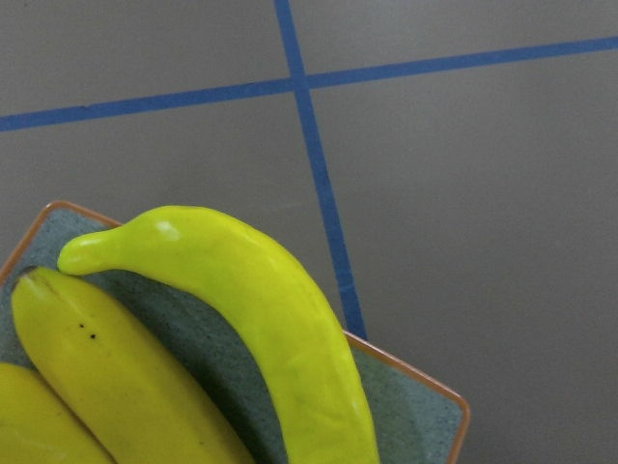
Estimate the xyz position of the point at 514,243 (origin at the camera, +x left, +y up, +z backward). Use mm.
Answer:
(-142, -6, -310)

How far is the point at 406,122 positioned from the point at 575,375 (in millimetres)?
205

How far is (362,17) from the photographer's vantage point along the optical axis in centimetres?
33.7

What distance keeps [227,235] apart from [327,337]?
0.06 metres

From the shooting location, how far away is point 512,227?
31.3 cm

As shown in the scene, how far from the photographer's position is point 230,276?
0.18 metres

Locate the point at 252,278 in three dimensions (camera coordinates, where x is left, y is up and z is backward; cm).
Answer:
(2.2, -1.8, -17.5)

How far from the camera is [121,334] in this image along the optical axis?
183 mm

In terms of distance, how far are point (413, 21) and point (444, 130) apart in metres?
0.09

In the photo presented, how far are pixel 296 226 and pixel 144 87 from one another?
13.8cm

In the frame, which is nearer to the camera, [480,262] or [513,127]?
[480,262]

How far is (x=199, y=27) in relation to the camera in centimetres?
31.5

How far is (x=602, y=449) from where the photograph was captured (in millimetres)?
285

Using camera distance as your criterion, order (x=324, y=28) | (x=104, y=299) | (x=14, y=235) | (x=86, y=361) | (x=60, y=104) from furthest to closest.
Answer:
(x=324, y=28) → (x=60, y=104) → (x=14, y=235) → (x=104, y=299) → (x=86, y=361)

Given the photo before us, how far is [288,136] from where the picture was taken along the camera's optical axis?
305 millimetres

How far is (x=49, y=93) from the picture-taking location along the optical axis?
28.8cm

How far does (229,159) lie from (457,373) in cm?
20.0

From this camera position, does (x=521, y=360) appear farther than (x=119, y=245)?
Yes

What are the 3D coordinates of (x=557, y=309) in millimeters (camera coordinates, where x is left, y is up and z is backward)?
(-168, -51, -303)

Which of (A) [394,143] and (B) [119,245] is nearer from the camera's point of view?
(B) [119,245]

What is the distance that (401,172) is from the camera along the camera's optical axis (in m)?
0.31

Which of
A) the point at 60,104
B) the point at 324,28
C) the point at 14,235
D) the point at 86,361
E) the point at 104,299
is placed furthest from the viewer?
the point at 324,28
